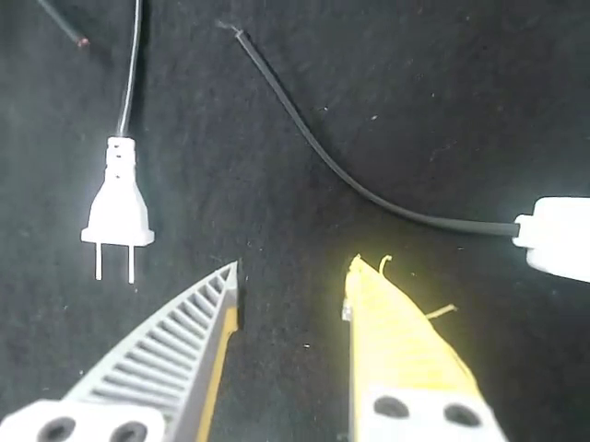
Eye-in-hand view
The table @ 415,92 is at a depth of 0.161 m.
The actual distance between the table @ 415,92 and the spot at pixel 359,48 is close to 0.027 m.
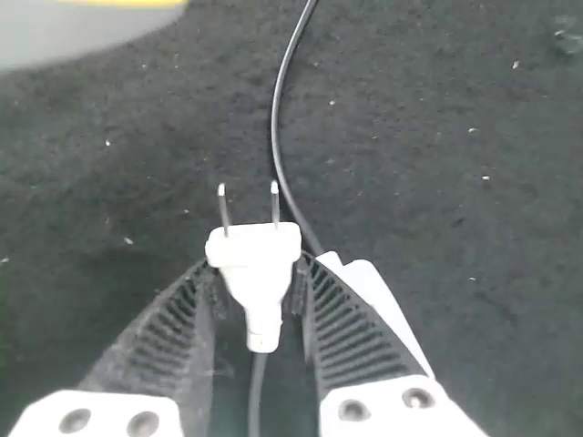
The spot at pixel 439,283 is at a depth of 0.170 m.
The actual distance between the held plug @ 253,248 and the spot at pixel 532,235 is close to 0.135 m.
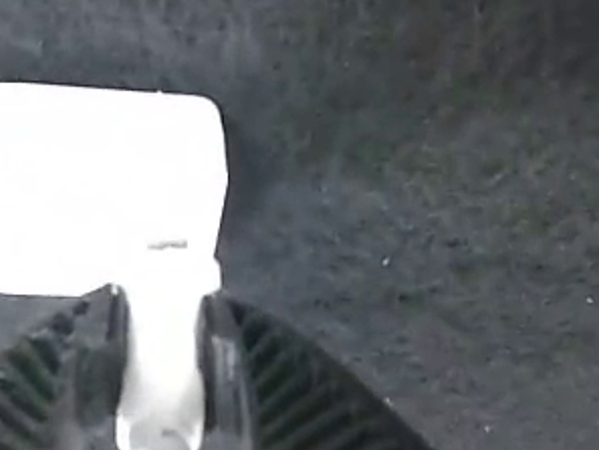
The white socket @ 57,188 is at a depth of 0.134 m.
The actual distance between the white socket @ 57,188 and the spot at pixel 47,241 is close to 0.009 m.
